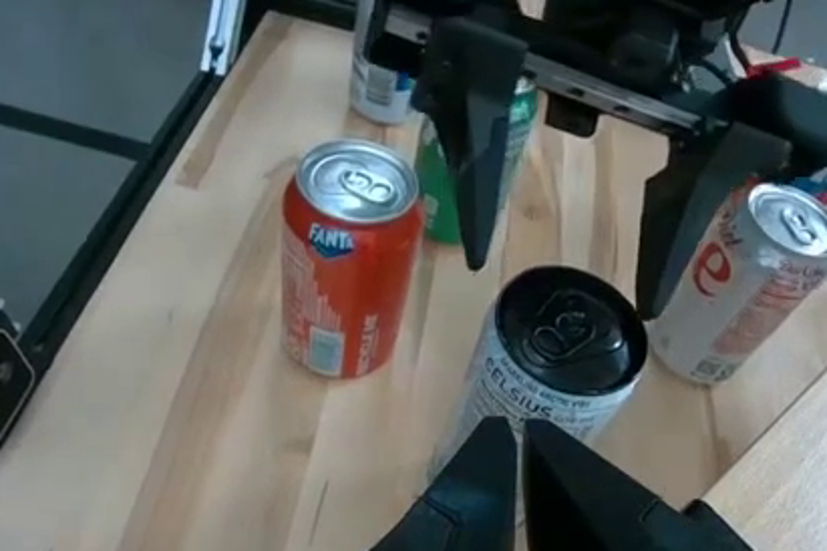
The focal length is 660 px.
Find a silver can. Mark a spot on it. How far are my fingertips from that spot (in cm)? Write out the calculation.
Where the fingertips would meet: pixel (533, 451), depth ≈ 10.9 cm
Silver can: pixel (775, 238), depth ≈ 33.5 cm
Ahead = object depth - fingertip depth = 33.5 - 10.9 = 22.6 cm
Right of the fingertips ≈ 14.7 cm
Down from the fingertips ≈ -7.1 cm
Straight-line distance = √(ahead² + right² + down²) = √(22.6² + 14.7² + (-7.1)²) = 27.9 cm
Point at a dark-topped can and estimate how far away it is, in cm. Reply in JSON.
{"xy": [560, 356], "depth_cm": 21.5}
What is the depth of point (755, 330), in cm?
37.4
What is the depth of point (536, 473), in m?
0.09
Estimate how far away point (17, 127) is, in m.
1.56
